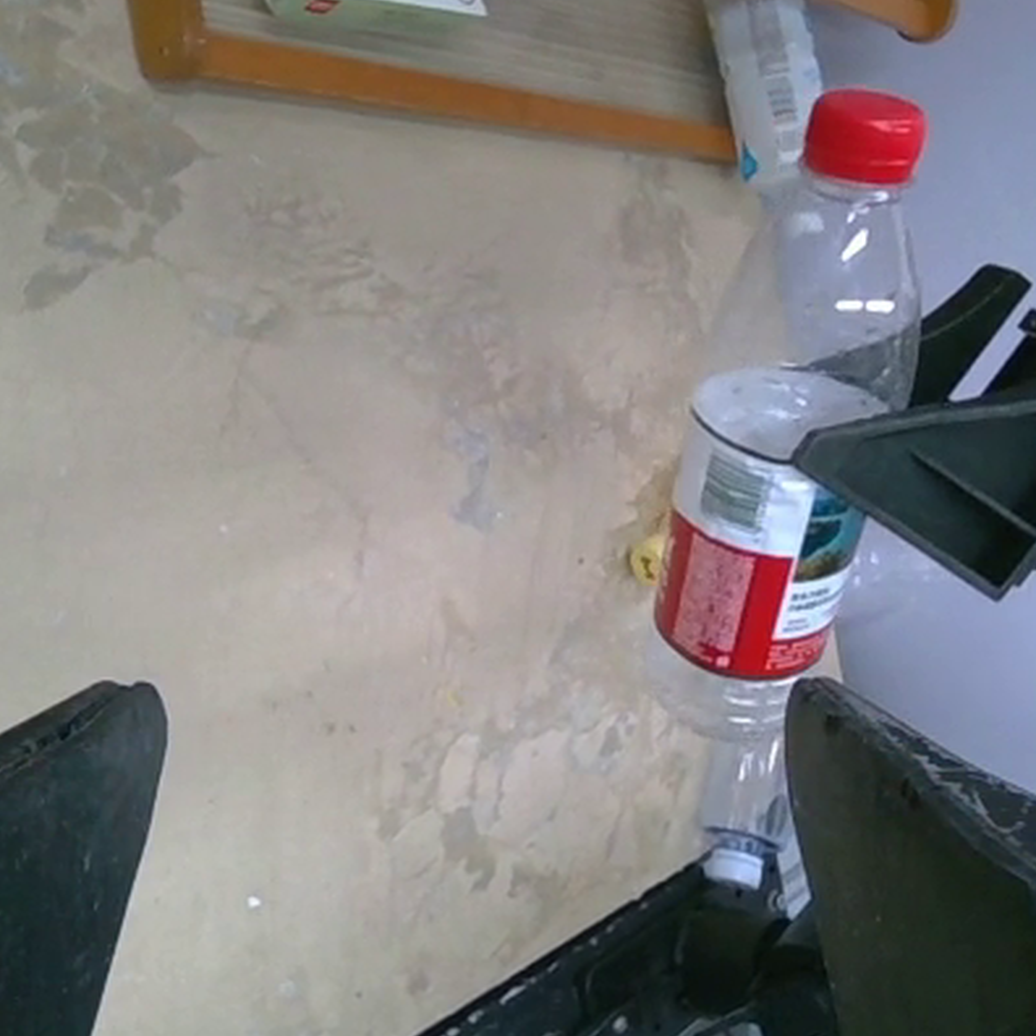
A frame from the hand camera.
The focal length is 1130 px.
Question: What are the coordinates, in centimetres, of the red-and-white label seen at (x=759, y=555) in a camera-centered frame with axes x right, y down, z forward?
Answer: (7.5, 1.3, 36.4)

